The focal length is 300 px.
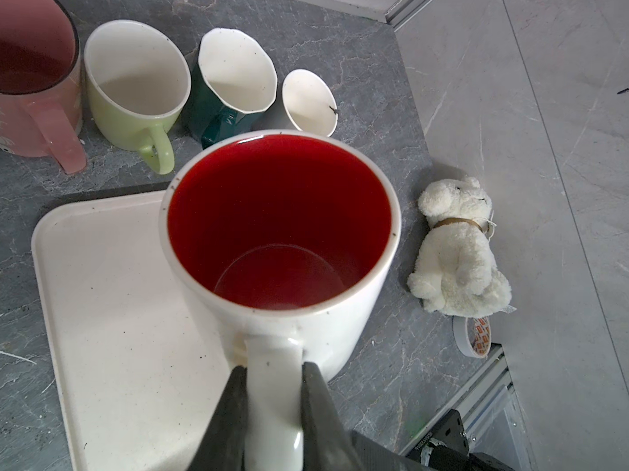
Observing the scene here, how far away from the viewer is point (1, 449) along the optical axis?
219 mm

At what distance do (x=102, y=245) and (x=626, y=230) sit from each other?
0.748 meters

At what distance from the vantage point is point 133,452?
272mm

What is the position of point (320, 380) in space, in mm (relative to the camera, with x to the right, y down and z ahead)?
(1, 39, 89)

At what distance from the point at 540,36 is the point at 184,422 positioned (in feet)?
2.496

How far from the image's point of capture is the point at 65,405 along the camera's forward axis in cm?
24.4

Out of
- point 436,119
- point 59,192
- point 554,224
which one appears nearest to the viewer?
point 59,192

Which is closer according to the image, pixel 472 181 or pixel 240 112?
pixel 240 112

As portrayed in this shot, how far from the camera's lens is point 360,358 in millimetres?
465

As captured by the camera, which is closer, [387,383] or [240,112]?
[240,112]

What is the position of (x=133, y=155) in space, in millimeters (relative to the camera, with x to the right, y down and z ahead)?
(-201, -83, 303)

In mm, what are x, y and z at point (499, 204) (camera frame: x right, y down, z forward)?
(365, -62, 655)

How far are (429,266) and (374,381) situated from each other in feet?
0.676

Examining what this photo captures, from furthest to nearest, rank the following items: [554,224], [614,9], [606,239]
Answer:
[554,224], [606,239], [614,9]

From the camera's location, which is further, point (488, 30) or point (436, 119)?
point (436, 119)

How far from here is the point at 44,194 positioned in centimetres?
25.1

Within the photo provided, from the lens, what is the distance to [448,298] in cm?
55.0

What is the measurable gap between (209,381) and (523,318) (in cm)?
63.4

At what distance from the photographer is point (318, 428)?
72 mm

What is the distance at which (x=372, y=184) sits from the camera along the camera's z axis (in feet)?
0.374

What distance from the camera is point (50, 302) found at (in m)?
0.243

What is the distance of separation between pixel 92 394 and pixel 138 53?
0.295 metres

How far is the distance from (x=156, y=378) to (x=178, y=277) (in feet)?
0.877
